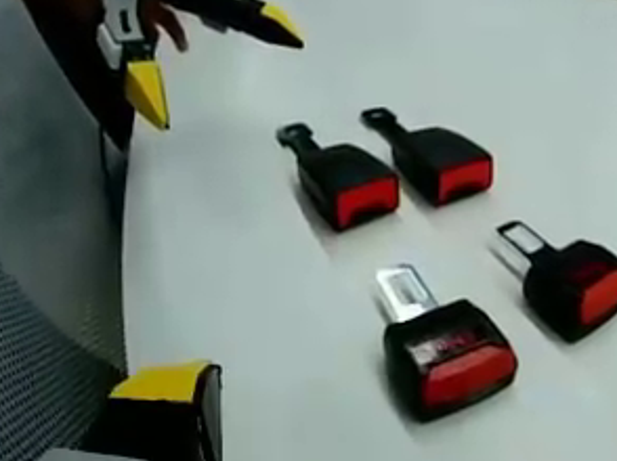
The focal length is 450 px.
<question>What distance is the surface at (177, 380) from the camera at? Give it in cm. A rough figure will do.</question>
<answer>12</answer>
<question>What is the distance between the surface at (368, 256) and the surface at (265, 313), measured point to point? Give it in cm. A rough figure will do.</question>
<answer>7</answer>
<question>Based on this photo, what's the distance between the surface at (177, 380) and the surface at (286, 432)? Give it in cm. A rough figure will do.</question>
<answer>9</answer>
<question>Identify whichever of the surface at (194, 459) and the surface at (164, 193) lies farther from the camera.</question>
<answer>surface at (164, 193)</answer>
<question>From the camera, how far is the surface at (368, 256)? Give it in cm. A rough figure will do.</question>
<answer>27</answer>
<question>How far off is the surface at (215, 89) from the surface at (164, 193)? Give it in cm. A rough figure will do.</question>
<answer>21</answer>
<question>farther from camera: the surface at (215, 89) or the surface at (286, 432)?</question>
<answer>surface at (215, 89)</answer>
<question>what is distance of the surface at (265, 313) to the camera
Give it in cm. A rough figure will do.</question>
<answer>25</answer>
